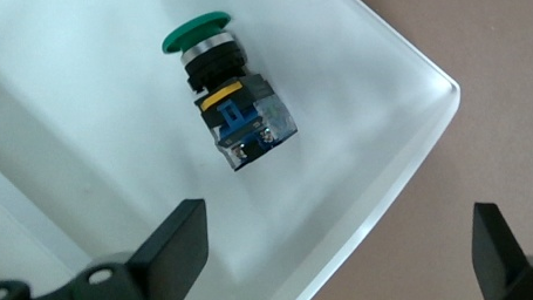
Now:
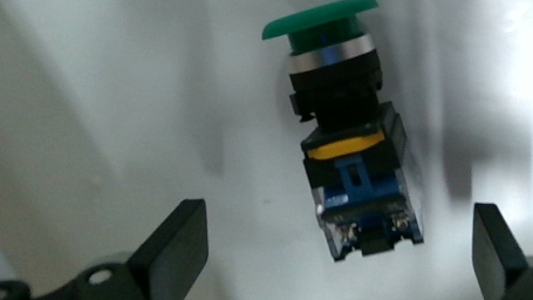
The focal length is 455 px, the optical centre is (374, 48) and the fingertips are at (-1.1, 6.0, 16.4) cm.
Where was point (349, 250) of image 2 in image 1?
[245, 164]
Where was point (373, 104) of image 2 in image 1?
[239, 72]
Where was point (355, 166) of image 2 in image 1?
[229, 107]
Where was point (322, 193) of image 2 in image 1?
[218, 131]
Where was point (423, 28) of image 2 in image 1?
[268, 23]
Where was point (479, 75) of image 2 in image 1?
[309, 42]
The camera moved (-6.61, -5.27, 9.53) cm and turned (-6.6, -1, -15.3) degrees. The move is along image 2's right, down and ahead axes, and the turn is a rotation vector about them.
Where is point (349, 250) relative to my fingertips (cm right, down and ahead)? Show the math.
Same point in image 1: (245, 164)
Lens distortion: small
Without the rotation = (245, 164) rotated by (6.6, 1, 15.3) degrees = (237, 74)
Disparity in y = 74 - 250 = -176 px
Pixels from centre = 74 - 48 = 26 px
Depth = (focal length · move down - pixels from centre · move ahead) / disparity = (455 · (-5.27) - 26 · 9.53) / (-176) = (-2397.85 - 247.78) / (-176) = -2645.63 / (-176) = 15.0 cm
Right of the camera = (x - centre x) · depth / focal length = (349 - 374) · 15.0 / 455 = -0.8 cm
Down from the camera = (y - centre y) · depth / focal length = (250 - 48) · 15.0 / 455 = 6.7 cm
Offset = (right, down, depth) - fingertips = (-0.8, 6.7, 15.0) - (-1.1, 6.0, 16.4) = (0.3, 0.7, -1.4) cm
Would the fingertips close on that exact spot? yes
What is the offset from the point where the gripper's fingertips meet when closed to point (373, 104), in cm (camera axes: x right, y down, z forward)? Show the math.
Same point in image 1: (239, 72)
Lens distortion: small
Without the rotation = (239, 72) rotated by (6.6, 1, 15.3) degrees = (252, -15)
Disparity in x = 252 - 373 = -121 px
Pixels from centre = 252 - 374 = -122 px
Depth = (focal length · move right - pixels from centre · move ahead) / disparity = (455 · (-6.61) - (-122) · 9.53) / (-121) = (-3007.55 - (-1162.66)) / (-121) = -1844.89 / (-121) = 15.2 cm
Right of the camera = (x - centre x) · depth / focal length = (373 - 374) · 15.2 / 455 = 0.0 cm
Down from the camera = (y - centre y) · depth / focal length = (104 - 48) · 15.2 / 455 = 1.9 cm
Offset = (right, down, depth) - fingertips = (0.0, 1.9, 15.2) - (-1.1, 6.0, 16.4) = (1.1, -4.1, -1.2) cm
Would the fingertips close on that exact spot? no
